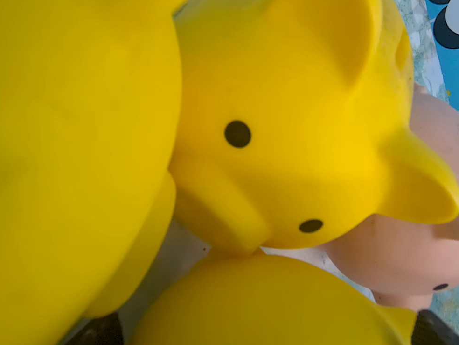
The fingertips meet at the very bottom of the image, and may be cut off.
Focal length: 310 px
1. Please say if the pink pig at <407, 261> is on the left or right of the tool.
Right
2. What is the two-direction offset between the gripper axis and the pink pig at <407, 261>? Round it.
Right by 8 centimetres and down by 3 centimetres
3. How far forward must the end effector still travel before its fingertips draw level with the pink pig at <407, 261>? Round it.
6 centimetres
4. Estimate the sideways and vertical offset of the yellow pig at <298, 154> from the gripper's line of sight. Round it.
Right by 1 centimetre, up by 5 centimetres
